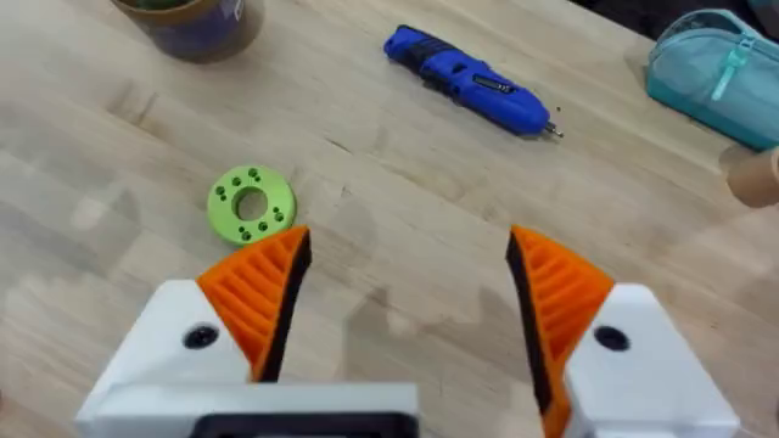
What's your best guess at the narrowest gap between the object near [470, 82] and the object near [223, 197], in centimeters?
18.9 centimeters
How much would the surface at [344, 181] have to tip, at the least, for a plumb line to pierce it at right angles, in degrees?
0°
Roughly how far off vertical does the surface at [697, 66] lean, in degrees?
12°
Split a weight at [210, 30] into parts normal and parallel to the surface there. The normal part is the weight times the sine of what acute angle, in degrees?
3°
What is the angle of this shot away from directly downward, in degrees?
13°
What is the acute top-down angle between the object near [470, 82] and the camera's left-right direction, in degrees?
35°
